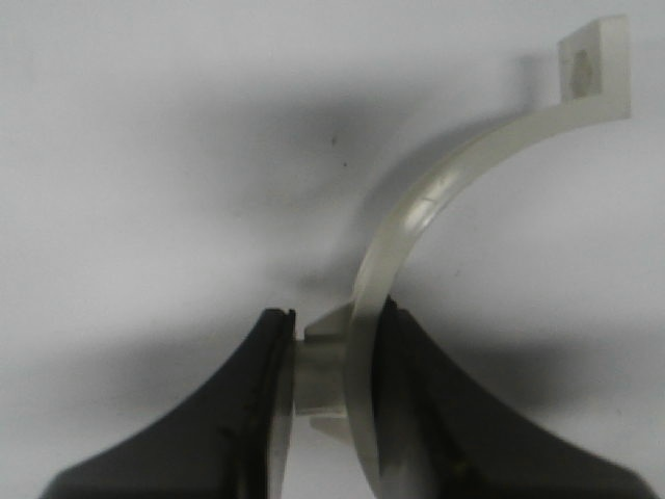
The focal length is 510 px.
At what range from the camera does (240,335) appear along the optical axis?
14.6 cm

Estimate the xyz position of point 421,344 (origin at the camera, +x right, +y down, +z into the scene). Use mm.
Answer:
(18, 24, 102)

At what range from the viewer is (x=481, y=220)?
15.0cm

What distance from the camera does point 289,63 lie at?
0.461 feet

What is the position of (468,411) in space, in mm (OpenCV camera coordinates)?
(20, 28, 77)

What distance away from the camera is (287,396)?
4.37 inches

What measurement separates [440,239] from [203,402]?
90 millimetres

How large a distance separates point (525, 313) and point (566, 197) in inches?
1.45

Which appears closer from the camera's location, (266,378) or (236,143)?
(266,378)

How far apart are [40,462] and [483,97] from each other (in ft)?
0.533

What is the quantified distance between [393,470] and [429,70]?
102mm

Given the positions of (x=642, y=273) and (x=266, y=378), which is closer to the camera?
(x=266, y=378)

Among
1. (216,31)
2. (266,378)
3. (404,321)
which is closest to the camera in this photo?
(266,378)

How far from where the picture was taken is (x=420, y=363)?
0.093 meters

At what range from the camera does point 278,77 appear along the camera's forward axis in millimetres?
141

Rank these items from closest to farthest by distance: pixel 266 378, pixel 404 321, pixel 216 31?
1. pixel 266 378
2. pixel 404 321
3. pixel 216 31

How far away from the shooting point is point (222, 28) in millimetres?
138

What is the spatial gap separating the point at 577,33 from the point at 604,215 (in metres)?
0.057

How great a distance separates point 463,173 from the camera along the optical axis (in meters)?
0.118

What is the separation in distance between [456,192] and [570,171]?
0.173ft

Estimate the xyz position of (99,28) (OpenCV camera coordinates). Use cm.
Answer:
(-6.1, -5.2, 13.5)

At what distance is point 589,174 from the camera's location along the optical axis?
0.152 metres
